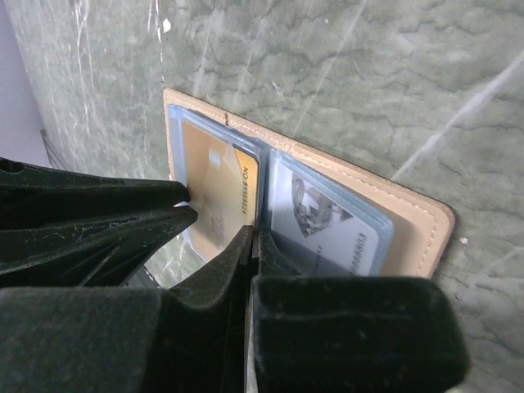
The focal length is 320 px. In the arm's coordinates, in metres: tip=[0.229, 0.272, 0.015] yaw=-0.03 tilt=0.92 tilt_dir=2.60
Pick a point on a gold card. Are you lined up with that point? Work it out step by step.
Gold card: at (221, 172)
Going straight down, the gripper lands at: (271, 225)
Error right in the picture ~ -0.027 m
Error up in the picture ~ 0.020 m
Picture right, in the arm's axes = (cos(yaw), sin(yaw)) = (cos(-0.03), sin(-0.03)) = (1.000, -0.030)
Picture up, in the arm's axes = (-sin(yaw), cos(yaw)) = (0.030, 1.000)
Move = error right * picture right + error up * picture up = -0.027 * (1.000, -0.030) + 0.020 * (0.030, 1.000) = (-0.026, 0.021) m
Goal = tip + move = (0.229, 0.272) + (-0.026, 0.021) = (0.203, 0.293) m
Length of the move = sqrt((-0.026)**2 + 0.021**2) = 0.033 m
Lined up (within 0.02 m)? 0.033 >= 0.02, so no
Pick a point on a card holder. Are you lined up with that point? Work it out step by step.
Card holder: at (422, 221)
Going straight down, the gripper lands at: (271, 225)
Error right in the picture ~ 0.066 m
Error up in the picture ~ 0.034 m
Picture right, in the arm's axes = (cos(yaw), sin(yaw)) = (cos(-0.03), sin(-0.03)) = (1.000, -0.030)
Picture up, in the arm's axes = (-sin(yaw), cos(yaw)) = (0.030, 1.000)
Move = error right * picture right + error up * picture up = 0.066 * (1.000, -0.030) + 0.034 * (0.030, 1.000) = (0.067, 0.032) m
Goal = tip + move = (0.229, 0.272) + (0.067, 0.032) = (0.296, 0.304) m
Length of the move = sqrt(0.067**2 + 0.032**2) = 0.074 m
Lined up (within 0.02 m)? 0.074 >= 0.02, so no
